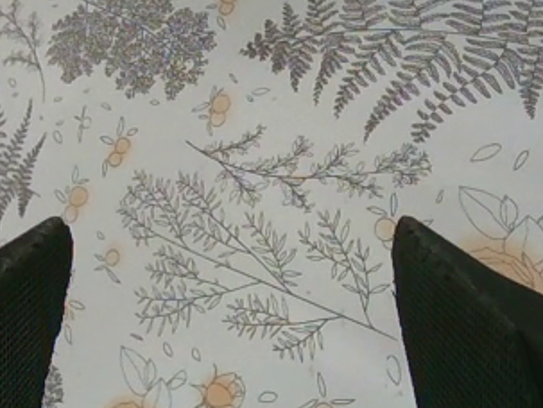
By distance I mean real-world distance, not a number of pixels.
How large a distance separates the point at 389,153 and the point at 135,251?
0.438 ft

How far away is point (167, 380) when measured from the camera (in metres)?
0.320

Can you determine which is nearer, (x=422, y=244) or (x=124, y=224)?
(x=422, y=244)

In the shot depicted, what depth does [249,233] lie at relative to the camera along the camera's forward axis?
317 millimetres

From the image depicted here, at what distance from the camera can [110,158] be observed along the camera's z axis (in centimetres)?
36.6

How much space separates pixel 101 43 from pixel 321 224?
17.6cm

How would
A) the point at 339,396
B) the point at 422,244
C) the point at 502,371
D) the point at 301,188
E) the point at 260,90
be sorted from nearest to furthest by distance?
the point at 502,371
the point at 422,244
the point at 339,396
the point at 301,188
the point at 260,90

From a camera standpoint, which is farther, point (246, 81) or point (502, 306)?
point (246, 81)

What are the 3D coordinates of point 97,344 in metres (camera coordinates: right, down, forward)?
(-0.084, 0.068, 0.343)

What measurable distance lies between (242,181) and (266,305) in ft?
0.189

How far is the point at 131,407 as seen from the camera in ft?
1.071

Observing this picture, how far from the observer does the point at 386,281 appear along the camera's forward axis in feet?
0.934

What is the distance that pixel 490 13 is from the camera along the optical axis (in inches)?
11.35

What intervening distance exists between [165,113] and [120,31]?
6.5cm

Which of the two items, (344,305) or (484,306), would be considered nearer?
(484,306)

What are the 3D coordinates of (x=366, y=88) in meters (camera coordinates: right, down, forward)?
(0.041, -0.051, 0.306)

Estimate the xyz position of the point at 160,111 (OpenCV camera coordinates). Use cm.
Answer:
(-5.7, -4.8, 35.7)

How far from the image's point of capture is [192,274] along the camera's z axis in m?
0.327

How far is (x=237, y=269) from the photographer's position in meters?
0.317

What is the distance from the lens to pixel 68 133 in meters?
0.384

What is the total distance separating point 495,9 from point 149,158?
17.7cm

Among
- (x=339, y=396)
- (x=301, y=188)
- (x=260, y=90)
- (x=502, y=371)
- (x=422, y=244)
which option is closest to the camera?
(x=502, y=371)

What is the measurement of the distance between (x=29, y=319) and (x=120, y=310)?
22.5 centimetres
